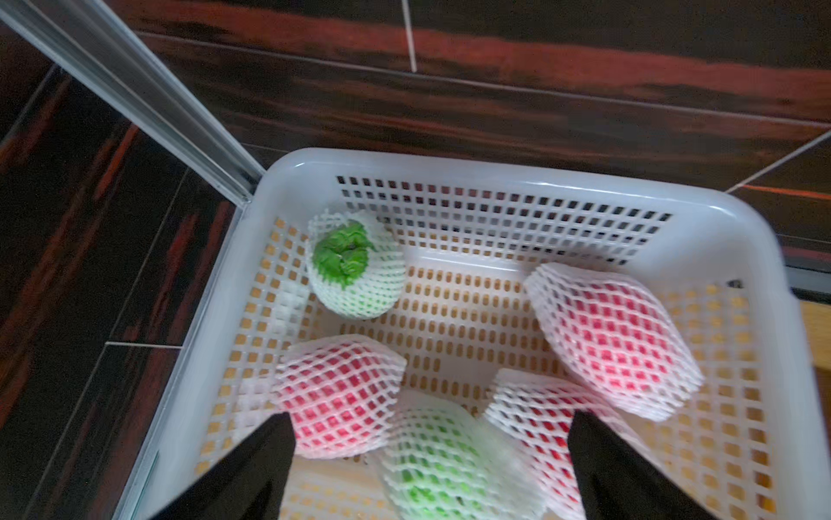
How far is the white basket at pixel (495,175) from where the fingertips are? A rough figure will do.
approximately 16 centimetres
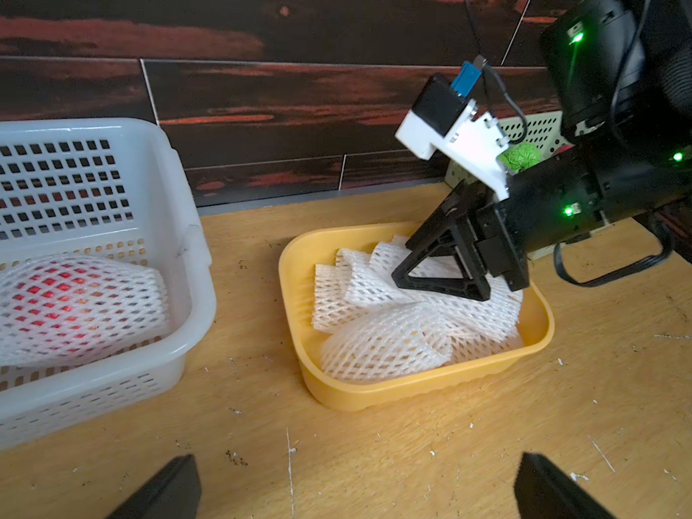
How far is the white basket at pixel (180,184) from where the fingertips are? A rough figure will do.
approximately 26 centimetres
